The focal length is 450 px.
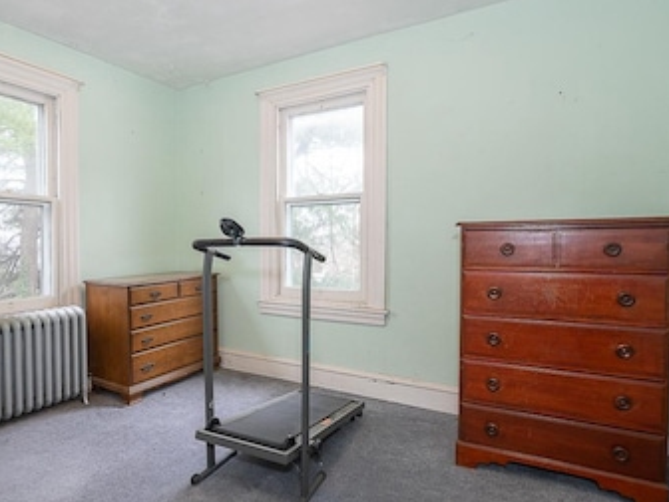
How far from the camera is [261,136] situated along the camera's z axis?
371cm

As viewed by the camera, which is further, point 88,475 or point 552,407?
point 552,407

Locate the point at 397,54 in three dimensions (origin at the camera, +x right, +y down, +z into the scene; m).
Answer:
(0.36, -1.35, 3.32)

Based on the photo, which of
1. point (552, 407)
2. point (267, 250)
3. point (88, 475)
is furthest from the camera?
point (267, 250)

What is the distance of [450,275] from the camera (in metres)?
3.19

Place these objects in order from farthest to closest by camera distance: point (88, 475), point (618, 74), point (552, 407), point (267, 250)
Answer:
point (267, 250) → point (618, 74) → point (552, 407) → point (88, 475)

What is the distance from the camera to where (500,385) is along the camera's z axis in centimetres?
236

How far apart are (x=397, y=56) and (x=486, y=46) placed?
1.79 ft

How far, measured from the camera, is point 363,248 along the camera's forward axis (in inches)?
135

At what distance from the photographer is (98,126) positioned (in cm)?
329

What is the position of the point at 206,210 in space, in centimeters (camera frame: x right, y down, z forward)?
(-121, -37, 394)

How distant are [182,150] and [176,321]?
1.71 meters

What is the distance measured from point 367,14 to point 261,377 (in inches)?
110

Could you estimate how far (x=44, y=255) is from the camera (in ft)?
9.55

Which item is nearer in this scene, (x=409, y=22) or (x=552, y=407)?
(x=552, y=407)

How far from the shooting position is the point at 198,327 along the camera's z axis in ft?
11.5

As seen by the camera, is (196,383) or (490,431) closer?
(490,431)

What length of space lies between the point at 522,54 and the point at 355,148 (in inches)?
44.5

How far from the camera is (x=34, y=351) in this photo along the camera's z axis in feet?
8.22

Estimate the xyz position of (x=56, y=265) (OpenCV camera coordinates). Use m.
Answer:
(-2.07, 0.11, 2.94)

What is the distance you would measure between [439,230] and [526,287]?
0.98 meters

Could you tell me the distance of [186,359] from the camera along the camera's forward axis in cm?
339

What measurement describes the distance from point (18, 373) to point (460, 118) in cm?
326
